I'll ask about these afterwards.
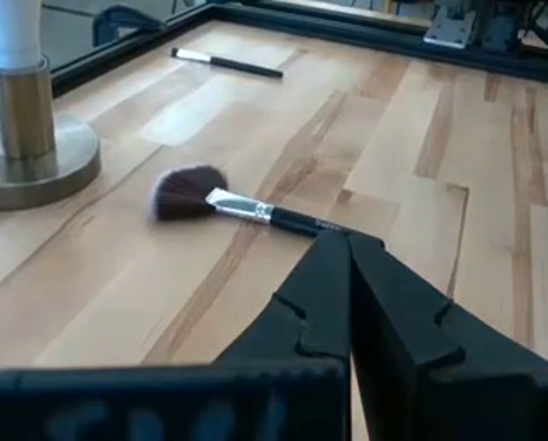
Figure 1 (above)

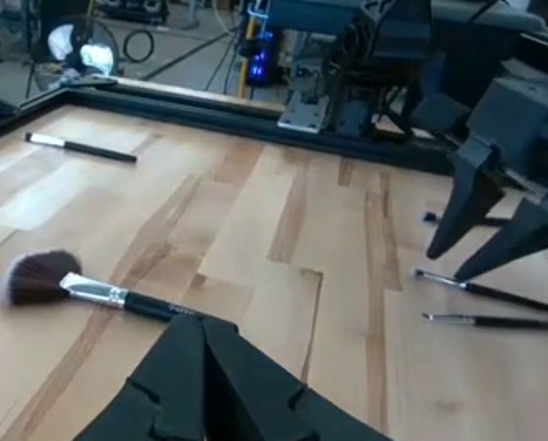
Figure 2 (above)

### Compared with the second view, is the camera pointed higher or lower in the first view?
Lower.

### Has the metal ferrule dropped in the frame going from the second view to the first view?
No.

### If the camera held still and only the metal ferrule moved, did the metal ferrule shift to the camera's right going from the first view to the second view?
No.

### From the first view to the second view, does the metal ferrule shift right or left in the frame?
Left.

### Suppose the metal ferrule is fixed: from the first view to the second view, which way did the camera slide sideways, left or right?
Right.

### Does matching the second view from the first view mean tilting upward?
Yes.

